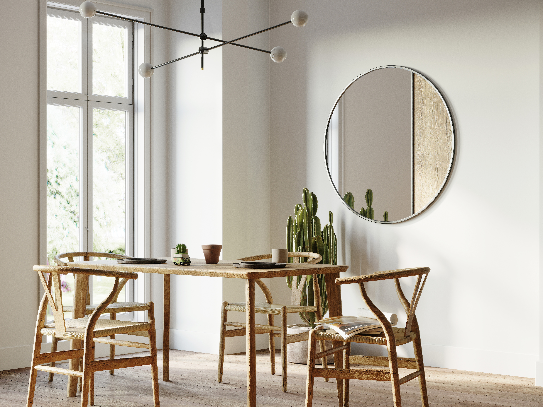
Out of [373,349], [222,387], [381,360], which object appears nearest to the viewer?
[381,360]

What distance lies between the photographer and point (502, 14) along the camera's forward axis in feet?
14.2

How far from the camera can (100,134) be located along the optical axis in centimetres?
518

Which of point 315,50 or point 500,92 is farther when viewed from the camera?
point 315,50

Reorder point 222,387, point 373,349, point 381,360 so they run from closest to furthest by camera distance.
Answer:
point 381,360, point 222,387, point 373,349

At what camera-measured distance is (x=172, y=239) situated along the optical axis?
5382 mm

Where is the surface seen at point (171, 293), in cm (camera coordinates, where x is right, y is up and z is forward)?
(-82, -74, 539)

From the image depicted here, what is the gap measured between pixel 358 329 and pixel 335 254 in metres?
1.92

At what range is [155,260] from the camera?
143 inches

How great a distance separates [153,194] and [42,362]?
235 centimetres

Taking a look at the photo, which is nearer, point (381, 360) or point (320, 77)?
point (381, 360)

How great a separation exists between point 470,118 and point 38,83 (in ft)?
9.84

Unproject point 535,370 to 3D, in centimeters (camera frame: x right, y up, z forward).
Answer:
(165, -105, 414)

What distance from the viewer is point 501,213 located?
428 centimetres

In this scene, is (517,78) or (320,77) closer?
(517,78)

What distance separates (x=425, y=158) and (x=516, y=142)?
2.02ft

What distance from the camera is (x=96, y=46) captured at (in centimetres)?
516

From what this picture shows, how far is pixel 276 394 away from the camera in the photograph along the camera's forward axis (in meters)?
3.78

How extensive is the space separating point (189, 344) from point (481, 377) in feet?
7.40

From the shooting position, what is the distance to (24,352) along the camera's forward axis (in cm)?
454

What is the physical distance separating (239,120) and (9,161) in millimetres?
1743

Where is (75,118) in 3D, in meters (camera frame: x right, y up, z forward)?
(-1.50, 0.65, 5.03)

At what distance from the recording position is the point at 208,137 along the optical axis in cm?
517
